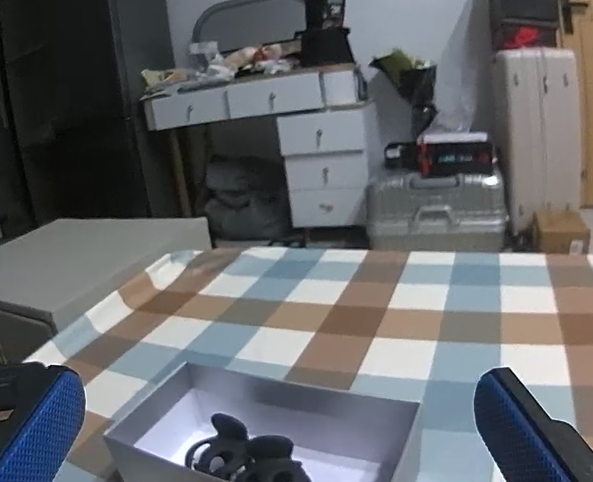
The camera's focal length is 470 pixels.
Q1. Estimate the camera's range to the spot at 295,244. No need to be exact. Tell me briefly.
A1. Somewhere near 2004 millimetres.

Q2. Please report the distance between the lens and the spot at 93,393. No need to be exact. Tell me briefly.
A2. Roughly 412 millimetres from the viewpoint.

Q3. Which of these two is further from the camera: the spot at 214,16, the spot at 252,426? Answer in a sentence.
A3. The spot at 214,16 lies farther out.

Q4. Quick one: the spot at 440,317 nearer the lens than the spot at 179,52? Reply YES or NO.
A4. YES.

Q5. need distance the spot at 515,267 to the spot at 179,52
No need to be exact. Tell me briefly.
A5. Looks like 2203 millimetres.

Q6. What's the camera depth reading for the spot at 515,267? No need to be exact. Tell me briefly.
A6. About 562 millimetres.

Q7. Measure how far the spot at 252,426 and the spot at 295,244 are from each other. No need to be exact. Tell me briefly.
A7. Best guess: 1676 millimetres.

